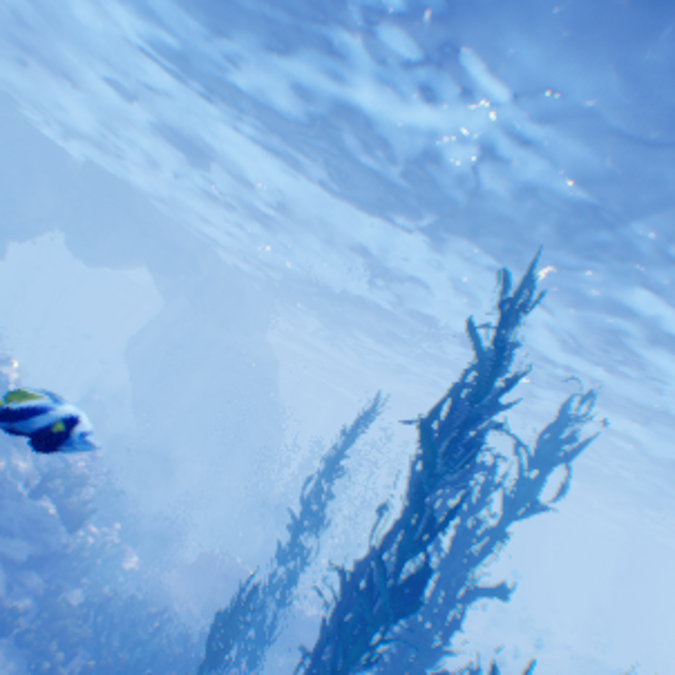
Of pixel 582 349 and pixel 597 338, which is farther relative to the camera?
pixel 582 349

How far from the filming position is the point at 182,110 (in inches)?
787

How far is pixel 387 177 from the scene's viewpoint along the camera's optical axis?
17.9 metres

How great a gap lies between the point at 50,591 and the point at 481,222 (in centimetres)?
1276

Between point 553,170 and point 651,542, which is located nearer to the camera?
point 553,170

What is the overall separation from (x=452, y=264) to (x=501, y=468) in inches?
1867

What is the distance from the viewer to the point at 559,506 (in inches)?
2854

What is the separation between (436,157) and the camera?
624 inches

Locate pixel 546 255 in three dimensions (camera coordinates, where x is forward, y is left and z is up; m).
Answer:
(18.00, -4.86, 1.84)

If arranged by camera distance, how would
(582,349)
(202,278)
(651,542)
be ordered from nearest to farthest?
(582,349)
(202,278)
(651,542)

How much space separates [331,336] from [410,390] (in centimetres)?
806

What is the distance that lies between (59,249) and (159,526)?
4973 cm

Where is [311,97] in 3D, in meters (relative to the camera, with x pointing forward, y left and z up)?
(15.84, 0.65, 5.06)

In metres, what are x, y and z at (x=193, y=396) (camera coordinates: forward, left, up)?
(37.11, 7.77, -3.25)

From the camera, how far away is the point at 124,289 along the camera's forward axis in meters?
78.4

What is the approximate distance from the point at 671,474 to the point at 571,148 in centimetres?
2579

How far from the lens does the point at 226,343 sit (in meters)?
37.9

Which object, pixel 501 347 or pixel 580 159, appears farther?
pixel 580 159

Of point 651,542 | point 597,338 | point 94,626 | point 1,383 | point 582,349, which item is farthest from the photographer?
point 651,542

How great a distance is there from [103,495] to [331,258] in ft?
38.7

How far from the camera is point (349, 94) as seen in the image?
49.3 ft

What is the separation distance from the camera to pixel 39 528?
43.9ft

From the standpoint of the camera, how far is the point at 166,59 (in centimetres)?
1735
